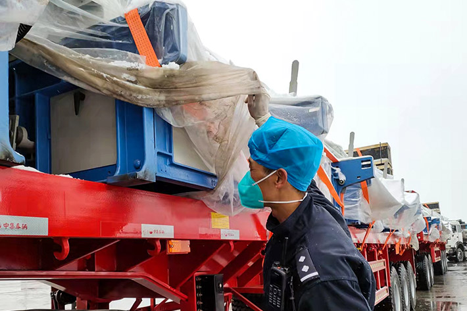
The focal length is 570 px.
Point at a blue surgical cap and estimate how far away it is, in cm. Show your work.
Location: (287, 150)
Edge pixels: (256, 129), (316, 170)
Span in the image = sqrt((316 - 256)**2 + (170 - 129)**2) = 73 px
True span ~ 26.9 cm
Distance from the camera = focal length * true span / span in the image = 570 * 26.9 / 73 = 210.0 cm
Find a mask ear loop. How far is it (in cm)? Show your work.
Location: (286, 201)
Edge pixels: (262, 202), (304, 198)
Span in the image = sqrt((304 - 262)**2 + (202 - 198)**2) = 42 px
True span ~ 16.0 cm
Distance from the camera = focal length * true span / span in the image = 570 * 16.0 / 42 = 217.1 cm
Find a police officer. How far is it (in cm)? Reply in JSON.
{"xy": [314, 287], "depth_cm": 190.6}
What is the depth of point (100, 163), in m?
2.442
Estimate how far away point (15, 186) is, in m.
1.945
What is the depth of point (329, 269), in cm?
190.9
